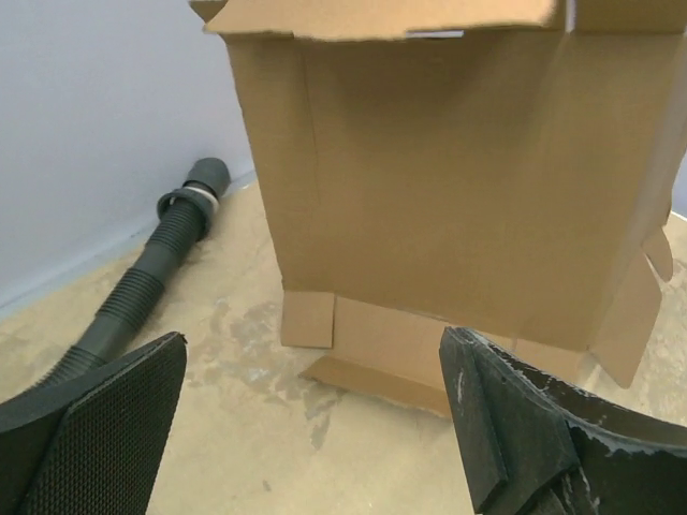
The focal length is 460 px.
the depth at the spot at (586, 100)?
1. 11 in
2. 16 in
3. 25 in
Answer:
1. 11 in
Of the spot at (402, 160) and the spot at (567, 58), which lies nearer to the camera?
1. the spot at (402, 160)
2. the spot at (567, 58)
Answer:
2. the spot at (567, 58)
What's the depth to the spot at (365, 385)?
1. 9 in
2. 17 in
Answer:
2. 17 in
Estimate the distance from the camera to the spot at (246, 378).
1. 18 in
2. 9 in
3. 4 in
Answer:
1. 18 in
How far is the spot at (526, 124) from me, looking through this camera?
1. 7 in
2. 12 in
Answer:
2. 12 in
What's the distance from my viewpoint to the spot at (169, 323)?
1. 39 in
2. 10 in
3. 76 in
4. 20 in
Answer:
4. 20 in
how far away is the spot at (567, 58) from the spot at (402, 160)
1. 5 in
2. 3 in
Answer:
1. 5 in
